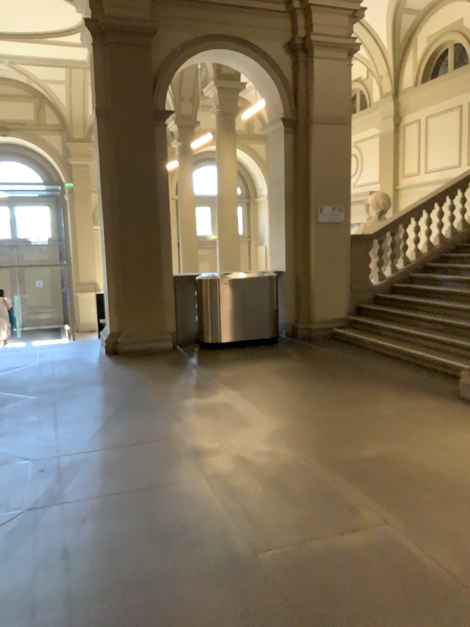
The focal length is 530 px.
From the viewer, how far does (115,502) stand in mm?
2953

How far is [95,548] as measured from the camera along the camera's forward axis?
2.51 m

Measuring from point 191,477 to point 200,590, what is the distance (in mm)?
1057

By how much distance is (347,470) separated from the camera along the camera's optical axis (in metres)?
3.29

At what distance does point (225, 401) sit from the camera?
4.73 m

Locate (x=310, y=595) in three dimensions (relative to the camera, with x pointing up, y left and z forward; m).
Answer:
(-1.15, -0.30, 2.14)

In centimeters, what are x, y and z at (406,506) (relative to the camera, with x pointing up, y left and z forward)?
(-105, -91, 282)

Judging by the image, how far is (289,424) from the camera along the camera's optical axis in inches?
163

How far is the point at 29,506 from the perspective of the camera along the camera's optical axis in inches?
116

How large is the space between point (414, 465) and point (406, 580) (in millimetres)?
1200

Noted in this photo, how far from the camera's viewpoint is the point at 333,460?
3441 millimetres

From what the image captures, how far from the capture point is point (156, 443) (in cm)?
381

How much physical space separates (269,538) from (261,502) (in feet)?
1.20

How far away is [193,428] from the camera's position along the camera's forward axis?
4078 mm

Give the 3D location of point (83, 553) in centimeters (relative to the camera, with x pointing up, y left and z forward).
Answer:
(-114, 72, 247)
